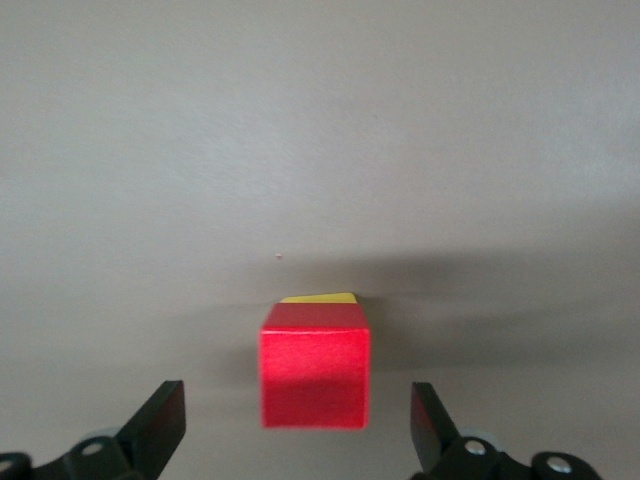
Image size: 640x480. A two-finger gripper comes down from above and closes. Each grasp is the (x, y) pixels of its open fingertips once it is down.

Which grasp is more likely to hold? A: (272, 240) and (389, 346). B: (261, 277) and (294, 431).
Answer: B

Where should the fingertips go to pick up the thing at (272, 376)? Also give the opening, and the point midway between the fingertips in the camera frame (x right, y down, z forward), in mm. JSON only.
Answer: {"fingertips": [[249, 355], [381, 356]], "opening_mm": 72, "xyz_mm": [-4, 61, 211]}

